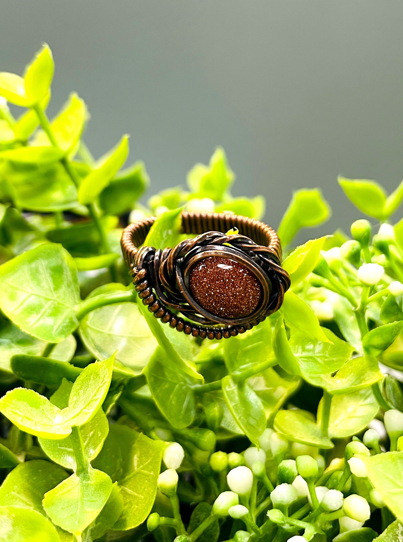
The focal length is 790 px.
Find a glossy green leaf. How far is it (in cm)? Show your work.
Position in the image: (132, 472)
Endpoints: (126, 426), (138, 524)
Apparent size = √((138 − 126)² + (524 − 426)²) = 99 px
True size ≈ 1.2 cm
Depth = focal length × true size / apparent size = 790 × 1.2 / 99 = 9.6 cm
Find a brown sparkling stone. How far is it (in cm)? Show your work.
Position in the image: (224, 287)
Endpoints: (191, 270), (257, 304)
Apparent size = √((257 − 191)² + (304 − 270)²) = 74 px
True size ≈ 1.0 cm
Depth = focal length × true size / apparent size = 790 × 1.0 / 74 = 10.7 cm
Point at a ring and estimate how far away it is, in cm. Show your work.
Position in the image: (209, 274)
Endpoints: (127, 264), (288, 280)
Apparent size = √((288 − 127)² + (280 − 264)²) = 162 px
True size ≈ 2.2 cm
Depth = focal length × true size / apparent size = 790 × 2.2 / 162 = 10.7 cm
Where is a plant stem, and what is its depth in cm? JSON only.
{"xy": [104, 301], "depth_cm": 10.7}
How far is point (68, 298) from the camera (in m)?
0.111
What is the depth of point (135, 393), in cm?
10.8
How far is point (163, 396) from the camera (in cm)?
10.2
